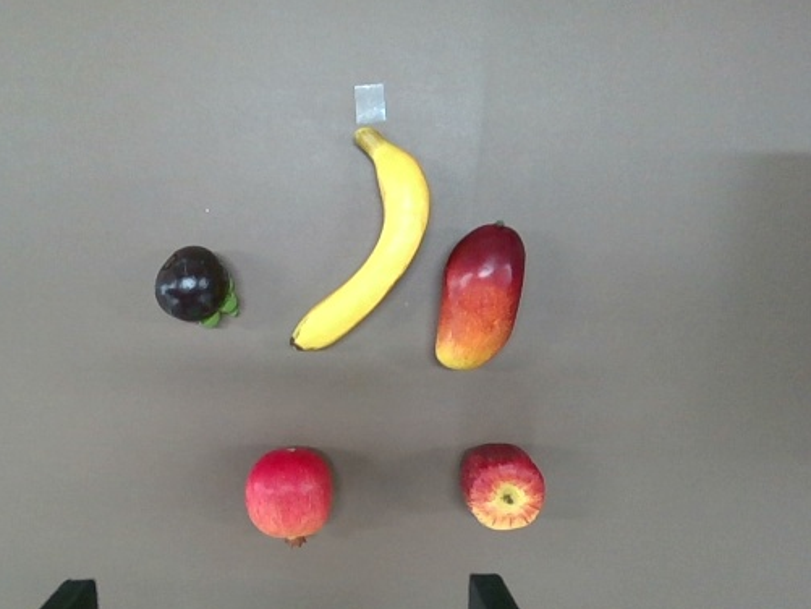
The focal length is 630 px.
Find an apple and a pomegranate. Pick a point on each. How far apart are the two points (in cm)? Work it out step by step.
Apple: at (501, 476), depth ≈ 51.2 cm
Pomegranate: at (292, 480), depth ≈ 52.3 cm
Gap in the image plane ≈ 17.1 cm
Depth gap = 52.3 - 51.2 = 1.1 cm
Distance = sqrt(gap in the image plane^2 + depth gap^2) = sqrt(17.1^2 + 1.1^2) = 17.1 cm
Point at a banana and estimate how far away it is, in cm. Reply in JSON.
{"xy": [348, 305], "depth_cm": 51.6}
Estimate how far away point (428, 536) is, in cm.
58.8
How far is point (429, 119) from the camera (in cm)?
51.4
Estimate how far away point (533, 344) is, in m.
0.546
